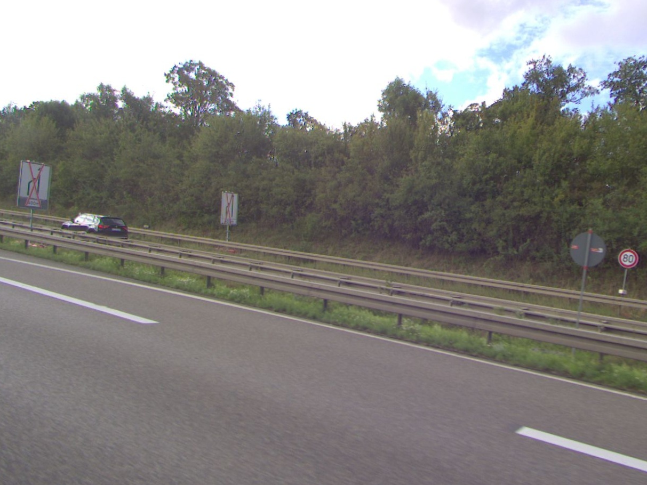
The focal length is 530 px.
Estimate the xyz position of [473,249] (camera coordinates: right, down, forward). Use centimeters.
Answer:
(812, 34, 2756)

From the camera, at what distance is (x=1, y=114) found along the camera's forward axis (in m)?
74.7

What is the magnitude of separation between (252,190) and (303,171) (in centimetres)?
404

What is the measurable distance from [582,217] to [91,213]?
4123 cm

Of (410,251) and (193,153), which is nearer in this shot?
(410,251)

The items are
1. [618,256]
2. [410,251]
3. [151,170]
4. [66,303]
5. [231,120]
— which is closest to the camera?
[66,303]

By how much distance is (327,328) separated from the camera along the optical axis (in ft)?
34.0

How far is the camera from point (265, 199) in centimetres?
3730

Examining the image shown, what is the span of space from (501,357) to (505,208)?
20.0 m

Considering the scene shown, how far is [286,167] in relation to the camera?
3786 centimetres

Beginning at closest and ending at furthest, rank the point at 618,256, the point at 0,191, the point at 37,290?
the point at 37,290
the point at 618,256
the point at 0,191

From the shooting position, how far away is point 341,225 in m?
33.7

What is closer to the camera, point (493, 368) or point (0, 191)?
point (493, 368)

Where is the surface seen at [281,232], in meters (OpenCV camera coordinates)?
(-2.63, -0.60, 35.52)

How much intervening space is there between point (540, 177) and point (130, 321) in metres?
23.5

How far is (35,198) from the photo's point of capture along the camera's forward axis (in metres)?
25.9

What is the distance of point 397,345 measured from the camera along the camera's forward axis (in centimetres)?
939

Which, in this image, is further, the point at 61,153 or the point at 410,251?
the point at 61,153

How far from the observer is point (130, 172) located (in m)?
47.6

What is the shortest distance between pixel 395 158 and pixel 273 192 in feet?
26.5

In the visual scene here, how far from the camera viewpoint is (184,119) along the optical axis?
5577 cm

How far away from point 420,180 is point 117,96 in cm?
4752

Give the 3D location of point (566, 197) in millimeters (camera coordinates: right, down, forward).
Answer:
(12459, -2255, 25703)
